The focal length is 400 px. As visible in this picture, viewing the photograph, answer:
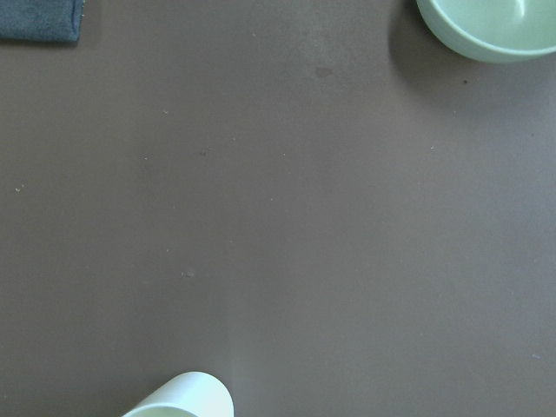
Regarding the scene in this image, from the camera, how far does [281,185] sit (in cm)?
30.9

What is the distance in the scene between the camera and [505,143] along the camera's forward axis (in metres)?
0.309

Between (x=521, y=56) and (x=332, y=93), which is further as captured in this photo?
(x=332, y=93)

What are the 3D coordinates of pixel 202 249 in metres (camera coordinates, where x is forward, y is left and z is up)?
(0.306, 0.058, -0.032)

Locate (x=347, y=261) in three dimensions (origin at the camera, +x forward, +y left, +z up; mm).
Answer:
(305, -52, -41)

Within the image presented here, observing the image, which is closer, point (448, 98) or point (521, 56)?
point (521, 56)

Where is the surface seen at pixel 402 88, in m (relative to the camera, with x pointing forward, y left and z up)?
(0.312, -0.096, 0.093)

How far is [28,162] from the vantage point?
31.2 cm

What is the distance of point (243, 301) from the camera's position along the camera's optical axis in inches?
11.96

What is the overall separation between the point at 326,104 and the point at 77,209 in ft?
0.683

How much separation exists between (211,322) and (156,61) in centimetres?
20.7

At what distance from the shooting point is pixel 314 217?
1.007ft

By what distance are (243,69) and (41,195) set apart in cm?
18.5

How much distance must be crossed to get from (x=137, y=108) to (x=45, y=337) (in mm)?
189

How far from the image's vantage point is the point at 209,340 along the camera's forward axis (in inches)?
11.91

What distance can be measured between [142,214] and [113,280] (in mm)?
55

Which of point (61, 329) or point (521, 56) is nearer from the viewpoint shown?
point (521, 56)

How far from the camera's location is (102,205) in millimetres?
309

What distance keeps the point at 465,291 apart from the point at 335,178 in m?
0.129

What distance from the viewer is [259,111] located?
312 mm

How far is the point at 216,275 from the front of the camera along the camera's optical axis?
30.5 cm
